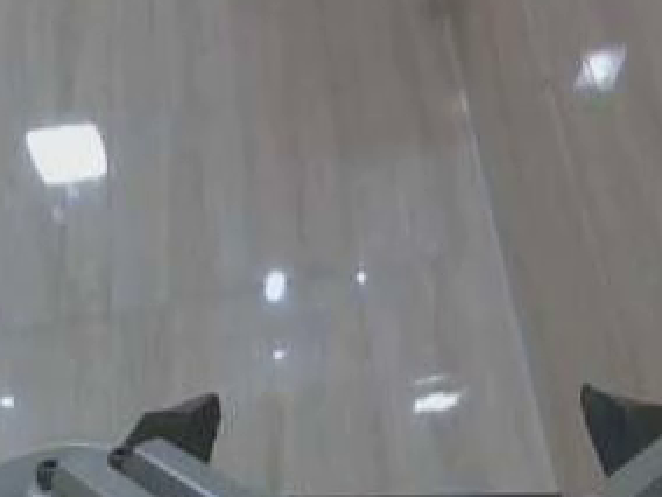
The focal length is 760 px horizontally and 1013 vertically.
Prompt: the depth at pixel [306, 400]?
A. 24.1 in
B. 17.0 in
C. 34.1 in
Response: C

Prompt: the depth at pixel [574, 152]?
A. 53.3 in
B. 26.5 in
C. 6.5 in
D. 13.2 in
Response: B

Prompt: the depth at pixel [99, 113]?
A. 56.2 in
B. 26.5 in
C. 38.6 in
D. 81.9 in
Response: C

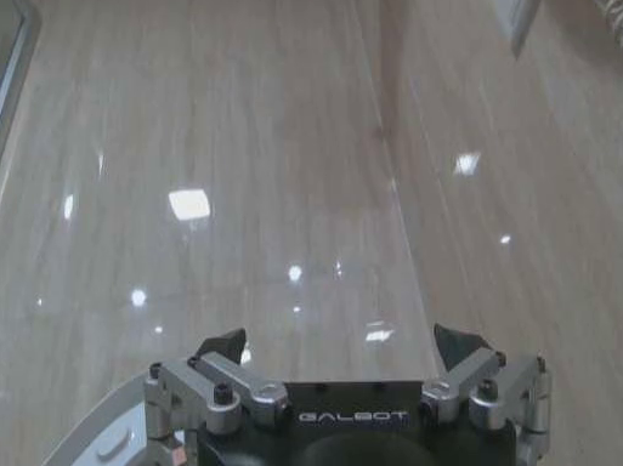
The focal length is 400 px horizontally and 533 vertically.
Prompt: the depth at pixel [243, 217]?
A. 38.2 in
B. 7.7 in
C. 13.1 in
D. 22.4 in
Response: A

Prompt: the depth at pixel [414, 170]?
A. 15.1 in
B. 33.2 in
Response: B

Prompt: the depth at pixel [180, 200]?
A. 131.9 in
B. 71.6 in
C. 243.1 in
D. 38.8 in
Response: D

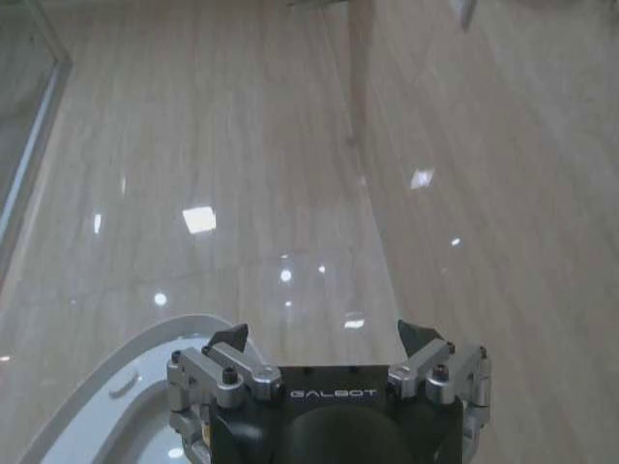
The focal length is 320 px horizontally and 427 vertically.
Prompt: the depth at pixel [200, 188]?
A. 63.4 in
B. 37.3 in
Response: B

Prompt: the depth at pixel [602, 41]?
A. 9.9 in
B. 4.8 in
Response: A

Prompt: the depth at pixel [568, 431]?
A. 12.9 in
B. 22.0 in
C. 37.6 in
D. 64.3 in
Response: A

